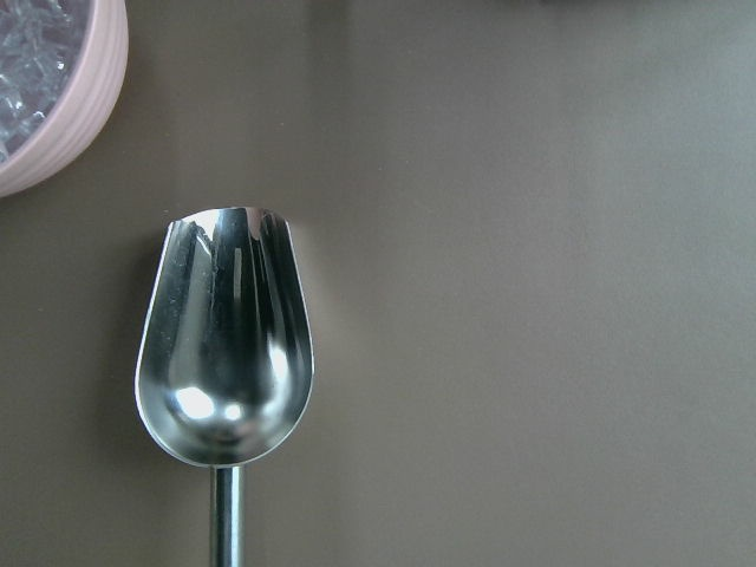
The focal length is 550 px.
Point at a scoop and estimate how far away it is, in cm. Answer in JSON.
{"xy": [223, 354], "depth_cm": 31.6}
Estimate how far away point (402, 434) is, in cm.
33.6
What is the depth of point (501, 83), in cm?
33.6
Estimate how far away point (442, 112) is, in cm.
33.6
